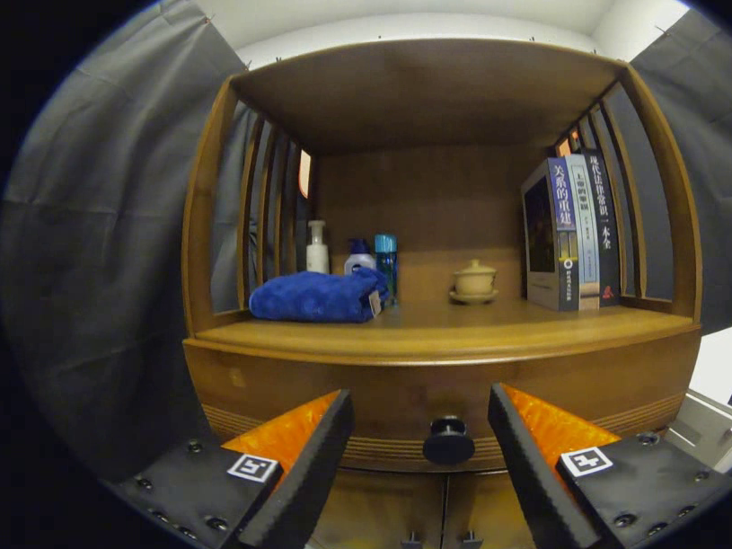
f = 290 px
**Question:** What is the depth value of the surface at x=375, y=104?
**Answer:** 41.2 cm

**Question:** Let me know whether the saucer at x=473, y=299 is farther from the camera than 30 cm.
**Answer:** yes

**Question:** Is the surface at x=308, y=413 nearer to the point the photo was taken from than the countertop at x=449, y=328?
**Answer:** yes

